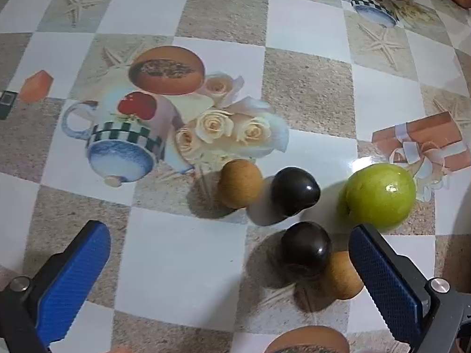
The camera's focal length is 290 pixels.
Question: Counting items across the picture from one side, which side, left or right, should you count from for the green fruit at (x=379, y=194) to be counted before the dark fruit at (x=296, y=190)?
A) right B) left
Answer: A

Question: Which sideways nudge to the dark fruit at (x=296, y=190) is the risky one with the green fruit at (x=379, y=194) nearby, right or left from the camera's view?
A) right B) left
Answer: A

